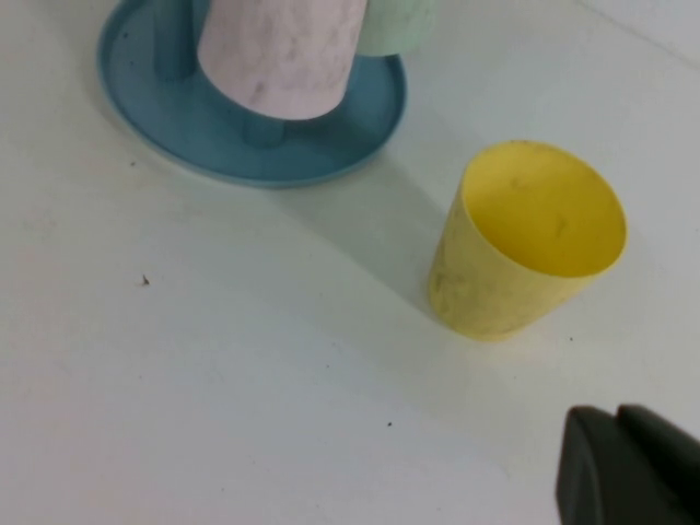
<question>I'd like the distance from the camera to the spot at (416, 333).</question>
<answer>344 mm.</answer>
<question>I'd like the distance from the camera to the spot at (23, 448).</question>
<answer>277 mm.</answer>
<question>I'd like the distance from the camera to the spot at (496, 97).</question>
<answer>455 mm.</answer>
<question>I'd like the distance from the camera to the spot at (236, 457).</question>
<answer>292 mm.</answer>
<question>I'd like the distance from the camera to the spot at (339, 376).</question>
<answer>322 mm.</answer>
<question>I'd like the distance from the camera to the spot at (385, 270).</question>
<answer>361 mm.</answer>
